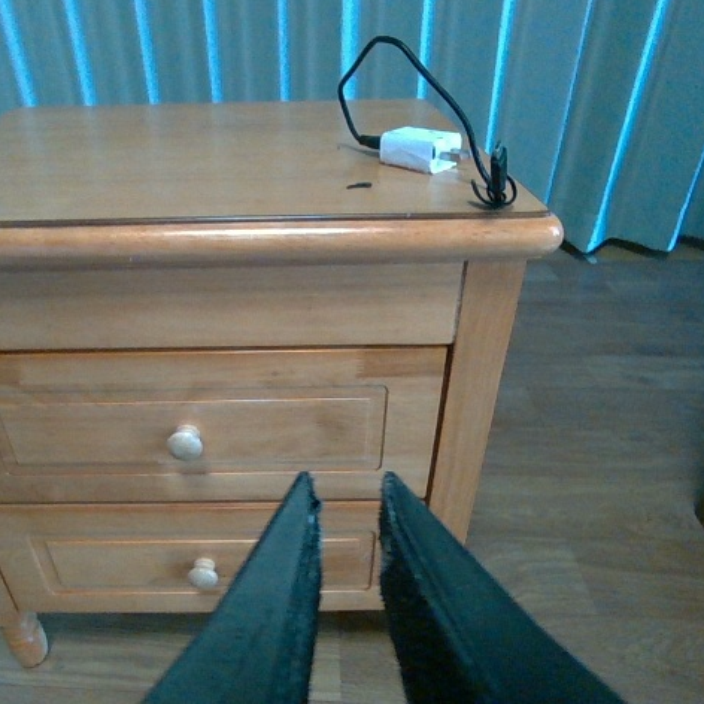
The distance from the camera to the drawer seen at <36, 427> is 445 millimetres.
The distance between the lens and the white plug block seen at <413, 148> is 423 millimetres.
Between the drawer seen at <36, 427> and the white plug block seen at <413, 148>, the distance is 345 millimetres.
